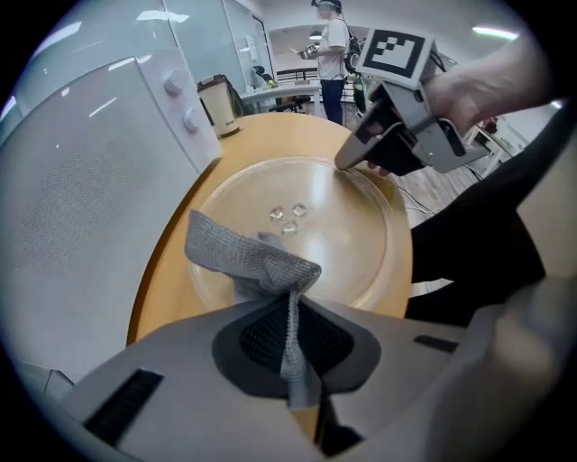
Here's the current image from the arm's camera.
the camera and the point at (298, 176) more than 4 inches apart? Yes or no?
Yes

How far apart, point to point, are the point at (279, 133) and the point at (298, 277)? Round it.
14 inches

how far away is the point at (298, 176) from the point at (263, 110)
Round it.
105 inches

Tell me the distance from the viewpoint to the point at (279, 133). Round it.
12 inches

